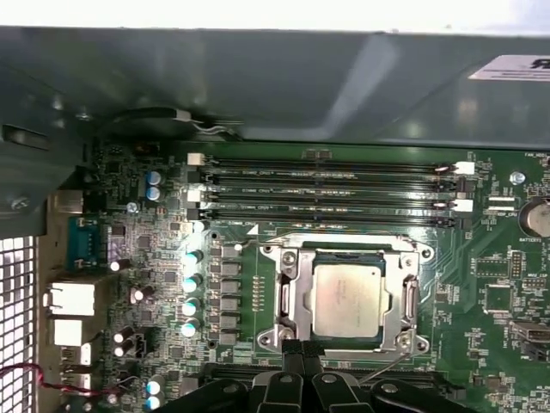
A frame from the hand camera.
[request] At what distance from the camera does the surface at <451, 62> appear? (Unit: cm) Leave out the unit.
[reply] 8.8
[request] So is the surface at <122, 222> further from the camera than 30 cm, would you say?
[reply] Nope.
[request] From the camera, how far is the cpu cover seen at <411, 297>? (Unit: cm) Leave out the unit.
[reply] 19.5
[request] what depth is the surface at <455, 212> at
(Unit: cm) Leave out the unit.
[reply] 18.8
